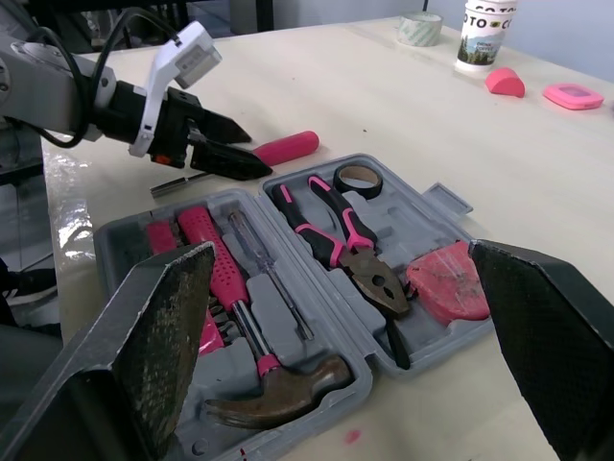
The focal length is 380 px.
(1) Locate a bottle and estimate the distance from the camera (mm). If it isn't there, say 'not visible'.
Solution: not visible
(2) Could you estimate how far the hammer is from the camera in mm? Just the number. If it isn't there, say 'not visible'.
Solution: 191
